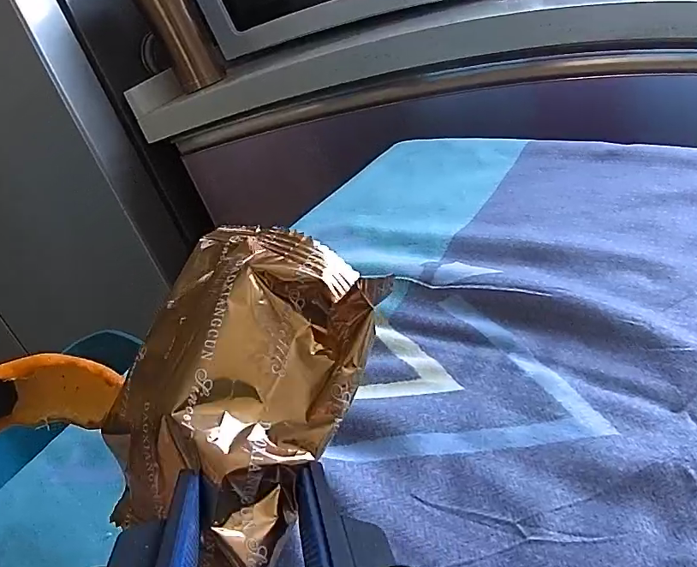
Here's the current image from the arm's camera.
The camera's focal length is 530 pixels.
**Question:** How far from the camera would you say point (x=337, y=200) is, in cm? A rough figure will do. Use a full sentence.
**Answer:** The distance between the lens and point (x=337, y=200) is 40 cm.

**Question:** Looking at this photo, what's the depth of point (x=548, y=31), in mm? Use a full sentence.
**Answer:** Point (x=548, y=31) lies at roughly 478 mm from the camera.

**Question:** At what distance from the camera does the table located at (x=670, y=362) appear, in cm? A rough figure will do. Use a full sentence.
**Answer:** Relative to the camera, the table located at (x=670, y=362) sits at a depth of 18 cm.

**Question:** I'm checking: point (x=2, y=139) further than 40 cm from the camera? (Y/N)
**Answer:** Y

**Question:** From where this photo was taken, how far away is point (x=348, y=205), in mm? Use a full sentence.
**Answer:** The camera is separated from point (x=348, y=205) by 385 mm.

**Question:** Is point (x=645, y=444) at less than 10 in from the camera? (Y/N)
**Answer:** Y

